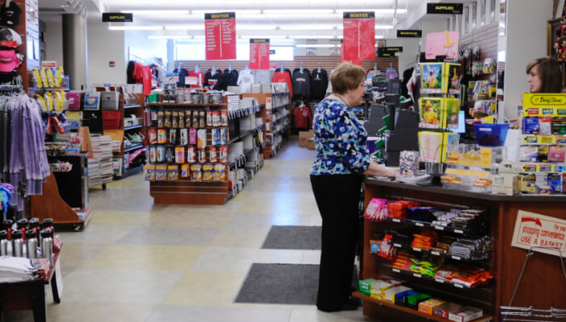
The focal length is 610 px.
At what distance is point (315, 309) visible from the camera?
4.32 meters

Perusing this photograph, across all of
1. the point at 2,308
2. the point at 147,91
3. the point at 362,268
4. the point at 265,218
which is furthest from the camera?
the point at 147,91

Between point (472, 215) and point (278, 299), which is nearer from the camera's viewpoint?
point (472, 215)

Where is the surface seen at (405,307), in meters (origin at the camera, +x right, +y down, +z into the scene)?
(0.76, 0.91, 3.79)

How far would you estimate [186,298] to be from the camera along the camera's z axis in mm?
4524

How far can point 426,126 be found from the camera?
387 centimetres

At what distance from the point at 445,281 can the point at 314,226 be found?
348 centimetres

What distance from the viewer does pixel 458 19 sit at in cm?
1430

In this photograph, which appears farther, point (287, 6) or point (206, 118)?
point (287, 6)

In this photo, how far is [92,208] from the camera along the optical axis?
8084mm

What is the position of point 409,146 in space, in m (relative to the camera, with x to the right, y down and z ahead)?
(0.93, -0.11, 4.51)

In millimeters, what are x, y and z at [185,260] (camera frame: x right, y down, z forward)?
(-890, 908, 5551)

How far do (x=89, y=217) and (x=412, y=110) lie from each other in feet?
14.2

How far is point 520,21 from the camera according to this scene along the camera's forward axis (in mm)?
7938

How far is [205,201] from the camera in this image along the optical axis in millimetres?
8315

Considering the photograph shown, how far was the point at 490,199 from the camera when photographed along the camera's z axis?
136 inches

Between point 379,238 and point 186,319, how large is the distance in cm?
143

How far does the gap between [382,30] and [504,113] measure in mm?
15448

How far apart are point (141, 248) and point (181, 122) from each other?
8.36 ft

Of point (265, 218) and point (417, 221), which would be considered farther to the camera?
point (265, 218)

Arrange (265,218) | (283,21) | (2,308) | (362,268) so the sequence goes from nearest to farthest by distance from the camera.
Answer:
(2,308) < (362,268) < (265,218) < (283,21)

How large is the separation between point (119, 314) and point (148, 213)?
3.56 meters

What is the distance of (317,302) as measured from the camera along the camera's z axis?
432cm
